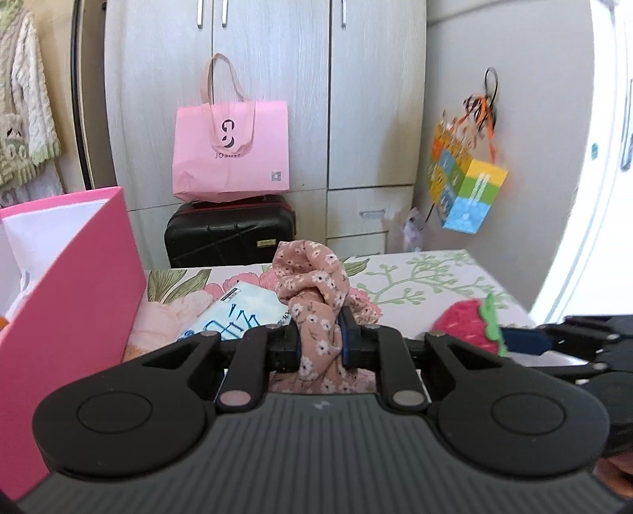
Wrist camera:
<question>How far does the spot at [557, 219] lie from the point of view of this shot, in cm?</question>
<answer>Approximately 46.0 cm.</answer>
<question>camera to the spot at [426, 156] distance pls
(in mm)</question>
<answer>Approximately 979 mm.</answer>
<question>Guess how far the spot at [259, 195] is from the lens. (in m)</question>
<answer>Approximately 0.777 m.</answer>
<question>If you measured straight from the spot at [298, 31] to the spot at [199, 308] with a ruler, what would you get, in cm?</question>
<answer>Approximately 82.7 cm.</answer>
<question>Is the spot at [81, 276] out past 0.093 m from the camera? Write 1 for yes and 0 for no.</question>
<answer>1</answer>
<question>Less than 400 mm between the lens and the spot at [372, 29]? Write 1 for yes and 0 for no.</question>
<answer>0</answer>
